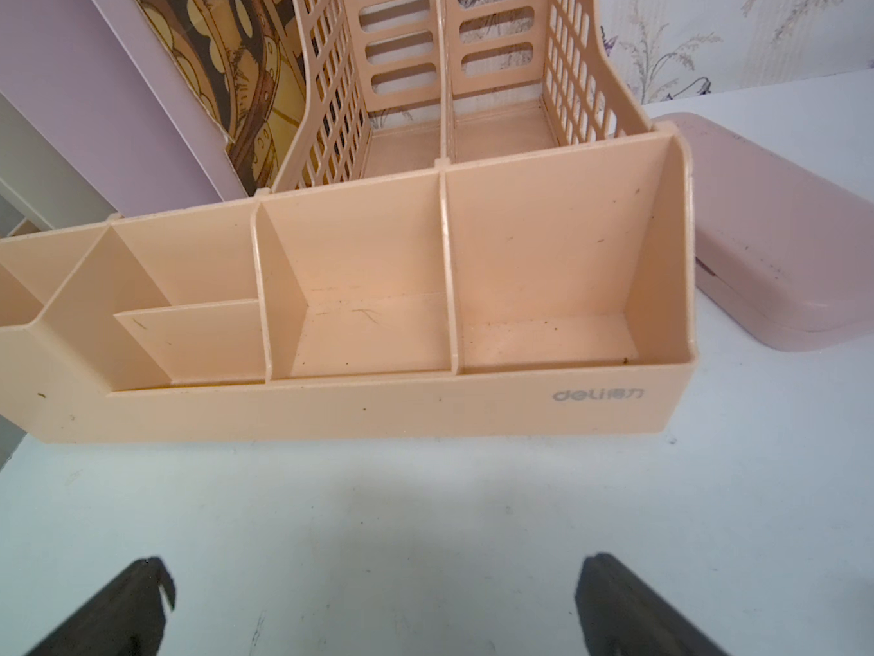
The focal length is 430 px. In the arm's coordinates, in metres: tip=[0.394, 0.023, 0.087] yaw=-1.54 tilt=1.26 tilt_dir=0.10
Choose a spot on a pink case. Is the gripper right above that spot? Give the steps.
Pink case: pixel (816, 267)
Going straight down, the gripper lands at: (424, 653)
Gap right in the image: about 0.181 m
Gap up in the image: about 0.113 m
Image right, in the arm's axes = (cos(yaw), sin(yaw)) = (cos(-1.54), sin(-1.54)) = (0.031, -1.000)
Image up, in the arm's axes = (-sin(yaw), cos(yaw)) = (1.000, 0.031)
Move = gap right * image right + gap up * image up = 0.181 * (0.031, -1.000) + 0.113 * (1.000, 0.031) = (0.119, -0.177) m
Goal = tip + move = (0.394, 0.023) + (0.119, -0.177) = (0.513, -0.154) m
Distance to move = sqrt(0.119^2 + (-0.177)^2) = 0.213 m
Lined up (within 0.02 m)? 0.213 >= 0.02, so no
